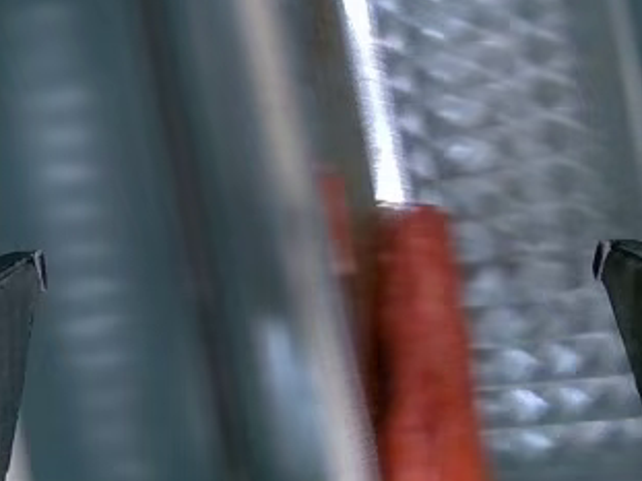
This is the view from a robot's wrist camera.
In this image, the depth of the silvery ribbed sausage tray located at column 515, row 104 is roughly 32.6 centimeters.
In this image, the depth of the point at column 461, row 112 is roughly 32.8 centimeters.
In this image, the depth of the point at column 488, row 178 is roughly 32.9 centimeters.
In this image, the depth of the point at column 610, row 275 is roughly 10.5 centimeters.
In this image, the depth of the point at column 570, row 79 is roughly 32.0 centimeters.
